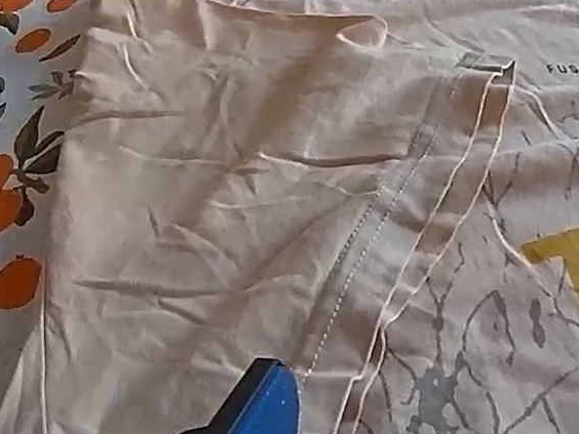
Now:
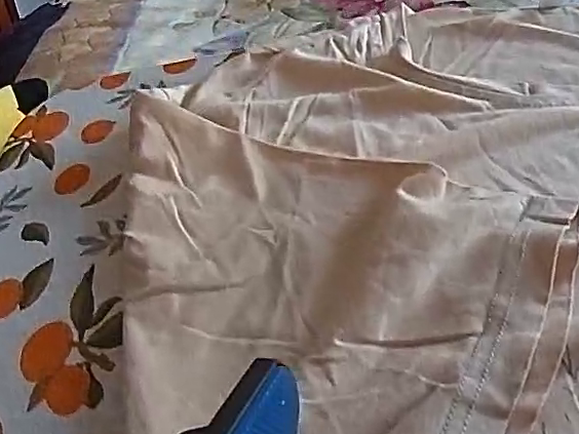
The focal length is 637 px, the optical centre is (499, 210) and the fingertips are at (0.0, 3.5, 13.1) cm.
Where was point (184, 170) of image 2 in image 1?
[139, 25]
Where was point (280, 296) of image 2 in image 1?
[215, 125]
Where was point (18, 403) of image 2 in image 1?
out of view
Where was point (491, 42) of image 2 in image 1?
out of view
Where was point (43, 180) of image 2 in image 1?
[5, 42]
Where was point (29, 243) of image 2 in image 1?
out of view
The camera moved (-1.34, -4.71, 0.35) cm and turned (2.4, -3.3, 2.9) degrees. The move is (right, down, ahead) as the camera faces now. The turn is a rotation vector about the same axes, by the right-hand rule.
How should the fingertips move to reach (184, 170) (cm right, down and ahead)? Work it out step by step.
Match in image 1: (139, 25)
Lens distortion: too large to triangulate
Estimated depth ≈ 25.0 cm
Right of the camera ≈ -13.6 cm
Down from the camera ≈ -1.7 cm
From the fingertips = (right, down, depth) − fingertips = (-13.6, -1.7, 25.0) − (0.0, 3.5, 13.1) = (-13.6, -5.2, 11.9) cm
Would the fingertips close on that exact spot? no
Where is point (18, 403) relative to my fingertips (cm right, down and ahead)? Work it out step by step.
Match in image 1: out of view, so can't triangulate
Estimated depth ≈ 17.0 cm
Right of the camera ≈ -17.0 cm
Down from the camera ≈ 6.9 cm
From the fingertips = (right, down, depth) − fingertips = (-17.0, 6.9, 17.0) − (0.0, 3.5, 13.1) = (-17.0, 3.4, 3.9) cm
Would the fingertips close on that exact spot? no
